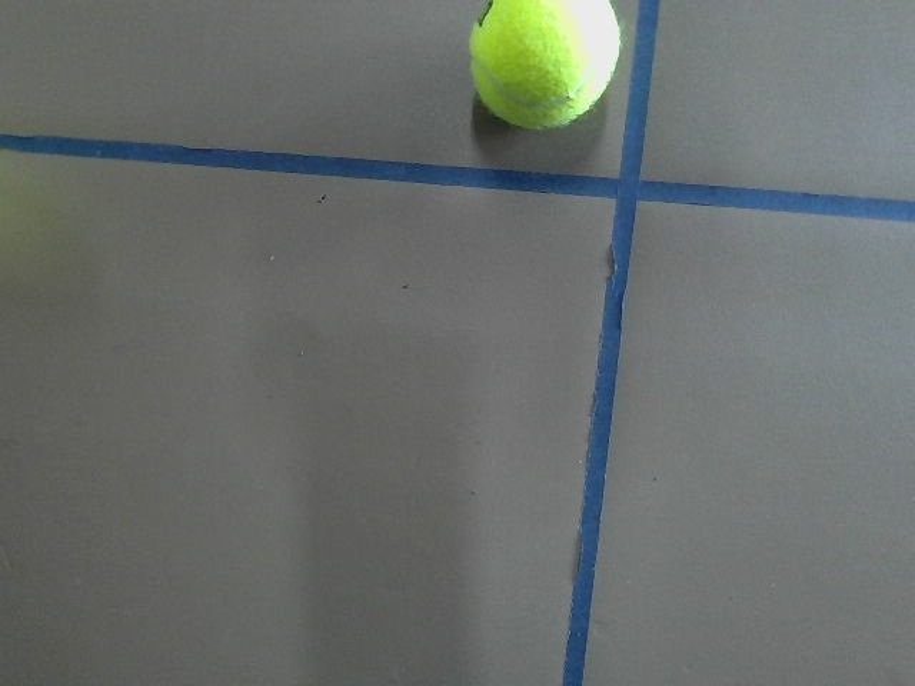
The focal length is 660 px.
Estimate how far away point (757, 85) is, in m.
0.327
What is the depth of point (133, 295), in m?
0.366
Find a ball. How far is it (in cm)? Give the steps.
Position in the image: (545, 56)
Endpoints: (472, 64), (615, 64)
Size in the image = 615 - 472 = 143 px
Physical size: about 6.3 cm
Distance from the camera = focal length * physical size / size in the image = 660 * 6.3 / 143 = 29.1 cm
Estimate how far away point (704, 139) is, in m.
0.331
